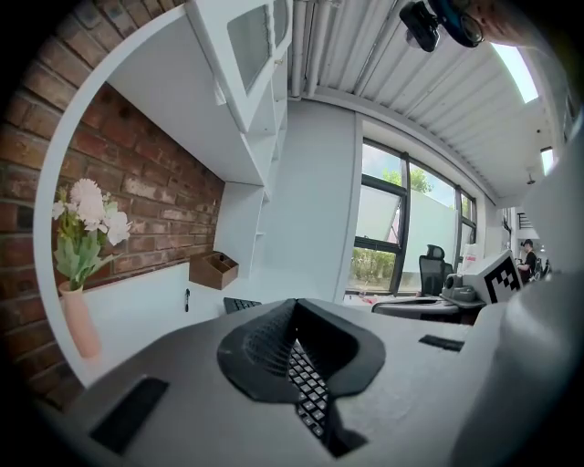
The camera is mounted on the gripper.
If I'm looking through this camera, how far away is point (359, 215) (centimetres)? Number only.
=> 172.7
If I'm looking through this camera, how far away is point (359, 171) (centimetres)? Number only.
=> 138.5
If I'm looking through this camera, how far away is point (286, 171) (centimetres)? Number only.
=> 133.0
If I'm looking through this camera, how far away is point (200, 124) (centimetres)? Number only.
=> 25.7
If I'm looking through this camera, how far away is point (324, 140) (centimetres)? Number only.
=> 137.0
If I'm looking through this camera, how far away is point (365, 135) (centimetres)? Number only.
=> 168.9
